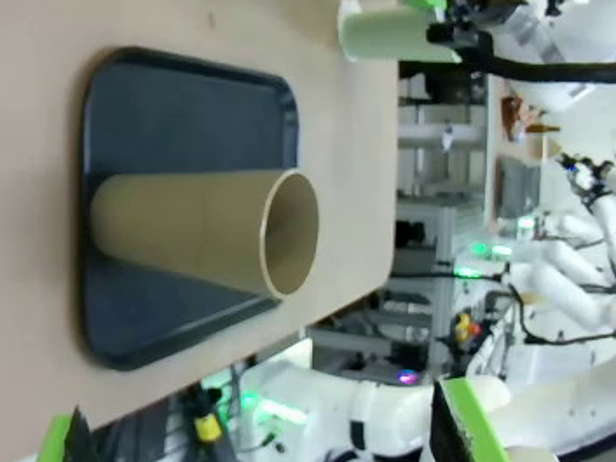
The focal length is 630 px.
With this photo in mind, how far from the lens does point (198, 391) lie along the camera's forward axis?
835 mm

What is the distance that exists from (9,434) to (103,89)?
0.882 feet

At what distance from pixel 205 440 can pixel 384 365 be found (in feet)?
6.159

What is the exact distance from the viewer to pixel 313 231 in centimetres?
45.5

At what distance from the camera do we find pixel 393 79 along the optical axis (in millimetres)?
1070

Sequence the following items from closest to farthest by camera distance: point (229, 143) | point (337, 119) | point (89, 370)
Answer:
point (89, 370) → point (229, 143) → point (337, 119)

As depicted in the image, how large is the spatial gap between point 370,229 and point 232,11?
0.489m

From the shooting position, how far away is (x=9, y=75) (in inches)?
14.88

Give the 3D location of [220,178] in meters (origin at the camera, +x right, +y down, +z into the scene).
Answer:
(-0.058, -0.035, 0.420)

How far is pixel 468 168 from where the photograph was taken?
2.586 m

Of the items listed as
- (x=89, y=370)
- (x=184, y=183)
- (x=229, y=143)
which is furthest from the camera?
(x=229, y=143)

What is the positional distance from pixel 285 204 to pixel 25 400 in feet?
0.778

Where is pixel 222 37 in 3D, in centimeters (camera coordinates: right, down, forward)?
(-8.2, -19.0, 59.9)

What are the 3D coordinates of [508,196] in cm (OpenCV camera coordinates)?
(71.9, -11.4, 219.4)

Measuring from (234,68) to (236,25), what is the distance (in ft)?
0.185

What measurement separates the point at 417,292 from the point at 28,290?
2048mm

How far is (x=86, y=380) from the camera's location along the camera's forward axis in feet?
1.542

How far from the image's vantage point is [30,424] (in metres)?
0.421

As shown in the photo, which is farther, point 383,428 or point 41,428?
point 383,428

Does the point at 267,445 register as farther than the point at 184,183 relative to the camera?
Yes

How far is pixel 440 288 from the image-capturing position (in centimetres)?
223.5

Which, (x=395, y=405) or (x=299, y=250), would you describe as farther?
(x=395, y=405)

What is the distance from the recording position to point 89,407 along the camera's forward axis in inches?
18.68
